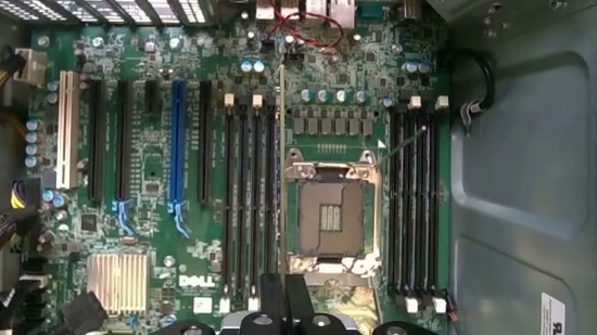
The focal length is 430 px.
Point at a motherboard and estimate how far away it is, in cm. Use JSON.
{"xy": [204, 159], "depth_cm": 32.0}
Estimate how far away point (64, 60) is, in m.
0.325
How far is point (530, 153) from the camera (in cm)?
23.6
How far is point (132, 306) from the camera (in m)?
0.315
